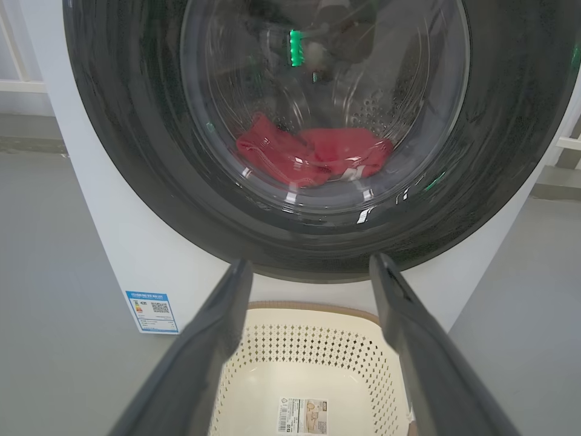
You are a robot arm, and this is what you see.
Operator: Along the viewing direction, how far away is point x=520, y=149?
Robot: 28.2 cm
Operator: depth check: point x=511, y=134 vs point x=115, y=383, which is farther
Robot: Point x=115, y=383
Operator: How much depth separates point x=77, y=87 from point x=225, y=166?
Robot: 8.4 cm
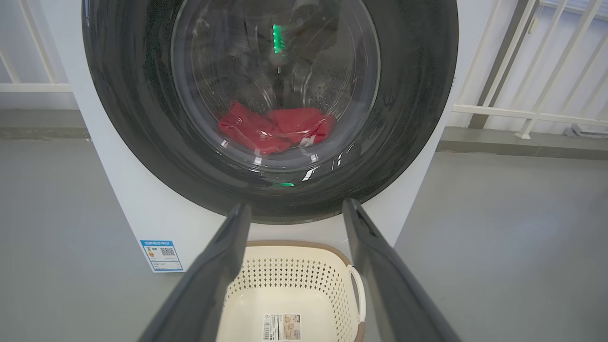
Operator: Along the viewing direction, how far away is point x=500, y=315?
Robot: 50.8 cm
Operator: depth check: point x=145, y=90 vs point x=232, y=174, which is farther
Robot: Point x=232, y=174
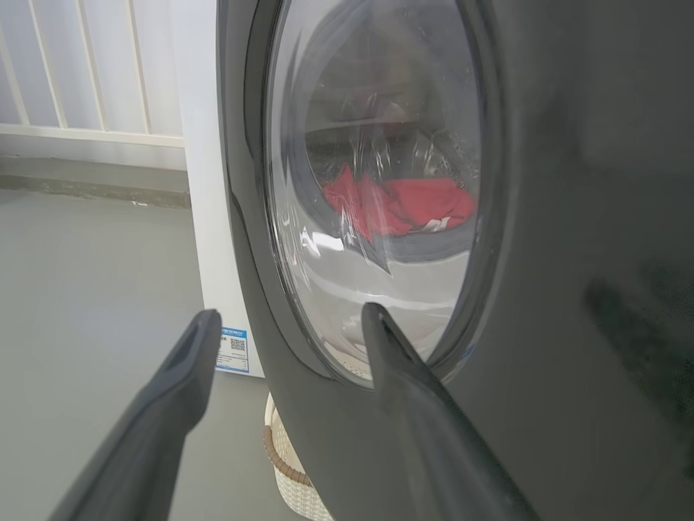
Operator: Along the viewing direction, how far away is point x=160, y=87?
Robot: 98.5 cm
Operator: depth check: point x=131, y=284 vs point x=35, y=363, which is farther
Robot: Point x=131, y=284
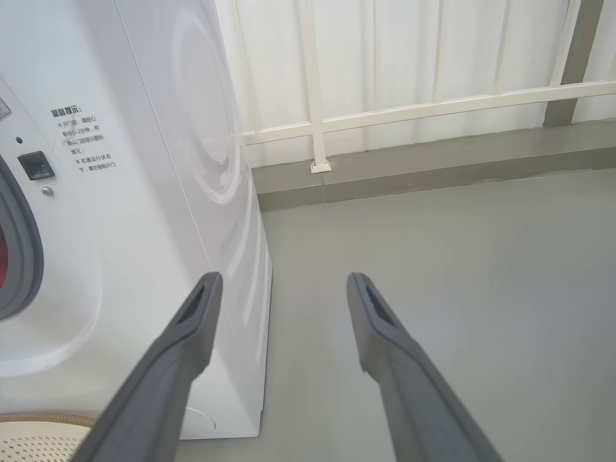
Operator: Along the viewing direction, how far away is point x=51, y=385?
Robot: 35.9 cm
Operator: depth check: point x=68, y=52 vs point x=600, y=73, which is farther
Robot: Point x=600, y=73
